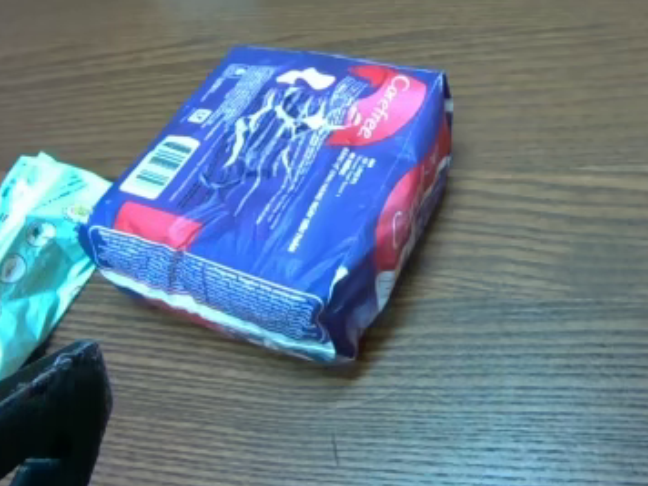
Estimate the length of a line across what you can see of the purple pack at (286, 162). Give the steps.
Actual size ~ 13.1 cm
Opposite edges: (203, 323), (341, 57)
Size in the image = sqrt((341 - 203)**2 + (323 - 57)**2) = 300 px
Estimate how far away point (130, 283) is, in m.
0.240
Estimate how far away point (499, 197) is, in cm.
28.2
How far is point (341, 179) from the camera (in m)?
0.226
